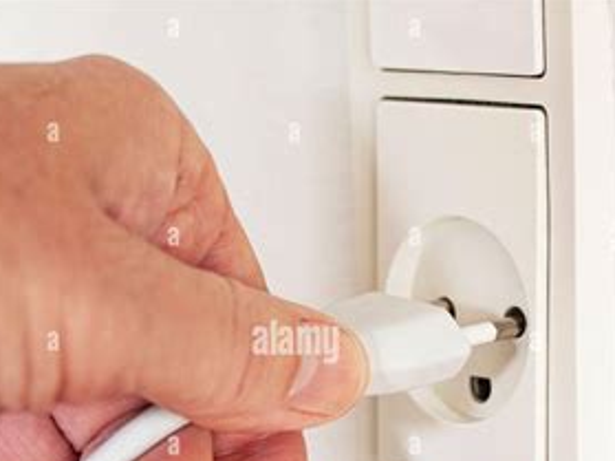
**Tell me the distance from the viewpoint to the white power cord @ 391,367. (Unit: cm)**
44.0 centimeters

